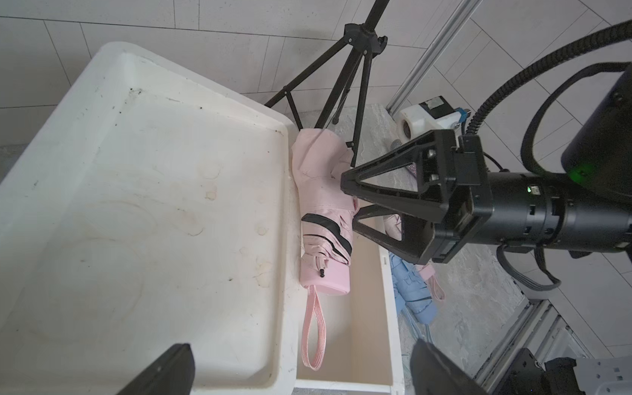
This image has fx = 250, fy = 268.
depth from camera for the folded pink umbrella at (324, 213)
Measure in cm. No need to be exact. 24 centimetres
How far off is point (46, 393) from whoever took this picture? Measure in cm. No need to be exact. 12 centimetres
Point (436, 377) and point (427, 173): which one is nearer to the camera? Point (436, 377)
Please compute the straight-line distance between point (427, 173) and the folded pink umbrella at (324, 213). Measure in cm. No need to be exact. 9 centimetres
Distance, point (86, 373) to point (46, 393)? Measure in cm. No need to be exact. 2 centimetres
